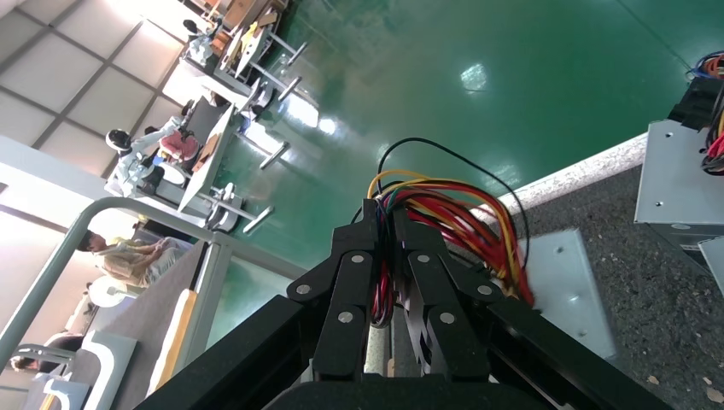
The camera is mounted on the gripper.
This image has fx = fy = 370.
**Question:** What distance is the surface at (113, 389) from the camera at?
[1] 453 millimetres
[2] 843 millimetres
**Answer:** 2

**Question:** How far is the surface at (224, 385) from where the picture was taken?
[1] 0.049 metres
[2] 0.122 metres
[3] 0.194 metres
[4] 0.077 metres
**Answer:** 4

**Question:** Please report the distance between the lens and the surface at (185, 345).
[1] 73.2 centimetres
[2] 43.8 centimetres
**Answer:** 1

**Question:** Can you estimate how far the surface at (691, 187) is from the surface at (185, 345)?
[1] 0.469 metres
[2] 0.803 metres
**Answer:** 2

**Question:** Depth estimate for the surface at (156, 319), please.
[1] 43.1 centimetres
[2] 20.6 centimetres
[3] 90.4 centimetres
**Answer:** 3

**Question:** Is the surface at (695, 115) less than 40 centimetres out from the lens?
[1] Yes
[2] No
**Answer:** 1

